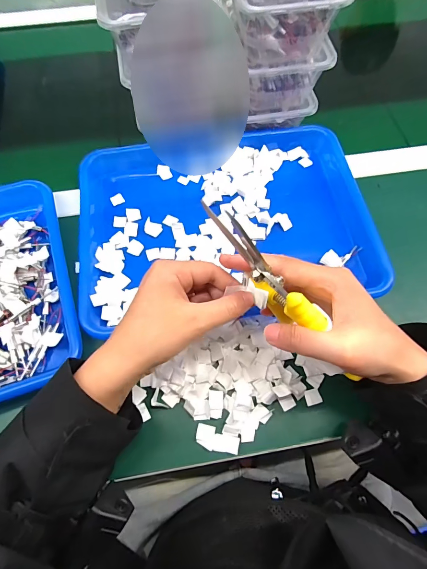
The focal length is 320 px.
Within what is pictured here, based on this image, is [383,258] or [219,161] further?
[219,161]

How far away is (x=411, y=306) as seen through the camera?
35.6 cm

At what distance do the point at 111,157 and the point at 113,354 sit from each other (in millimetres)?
286

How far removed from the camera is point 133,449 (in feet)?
0.955

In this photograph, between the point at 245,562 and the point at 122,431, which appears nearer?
the point at 122,431

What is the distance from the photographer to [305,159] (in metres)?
0.429

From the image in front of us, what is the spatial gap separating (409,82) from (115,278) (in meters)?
1.247

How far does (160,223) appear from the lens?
38.7 centimetres

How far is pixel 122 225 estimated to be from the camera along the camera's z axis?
0.388m

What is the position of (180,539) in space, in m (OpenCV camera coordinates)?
(-0.036, 0.281, 0.352)

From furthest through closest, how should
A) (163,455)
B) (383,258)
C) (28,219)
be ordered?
(28,219)
(383,258)
(163,455)

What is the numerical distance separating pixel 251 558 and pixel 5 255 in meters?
0.408

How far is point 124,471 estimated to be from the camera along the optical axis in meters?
0.279

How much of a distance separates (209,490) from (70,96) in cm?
61.1

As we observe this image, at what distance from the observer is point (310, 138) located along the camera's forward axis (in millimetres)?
424

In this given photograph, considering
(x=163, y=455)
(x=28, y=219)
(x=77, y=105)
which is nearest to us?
(x=163, y=455)

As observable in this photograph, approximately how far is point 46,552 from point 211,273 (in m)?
0.244

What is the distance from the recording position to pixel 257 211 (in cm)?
39.4

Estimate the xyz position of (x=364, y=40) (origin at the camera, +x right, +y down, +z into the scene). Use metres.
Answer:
(0.518, -0.835, 1.090)

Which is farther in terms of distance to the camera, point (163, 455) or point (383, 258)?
point (383, 258)

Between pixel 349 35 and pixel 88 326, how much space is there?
1.333m

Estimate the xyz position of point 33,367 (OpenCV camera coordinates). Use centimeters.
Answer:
(-17.7, 8.2, 31.4)

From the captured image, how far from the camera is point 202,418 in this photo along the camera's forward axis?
0.307 meters
